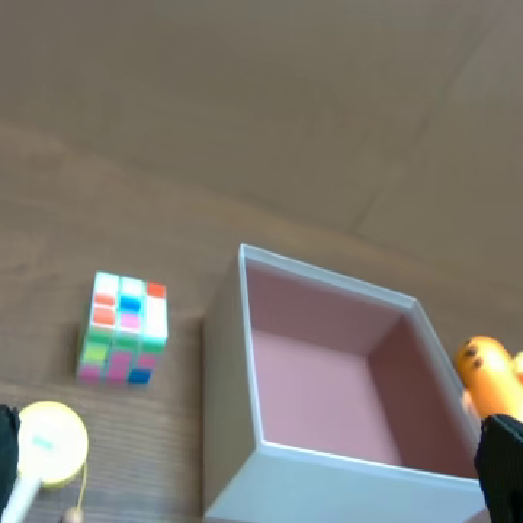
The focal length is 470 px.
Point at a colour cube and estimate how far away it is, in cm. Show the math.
Location: (127, 320)
Edge pixels: (117, 381), (136, 279)
Apparent size = sqrt((136 - 117)**2 + (381 - 279)**2) = 104 px
Actual size ~ 7.8 cm
Distance from the camera = focal length * actual size / apparent size = 470 * 7.8 / 104 = 35.2 cm
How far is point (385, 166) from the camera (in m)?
0.668
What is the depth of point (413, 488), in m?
0.290
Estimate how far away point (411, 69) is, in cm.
58.3
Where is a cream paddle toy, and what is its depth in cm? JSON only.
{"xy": [53, 430], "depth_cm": 29.3}
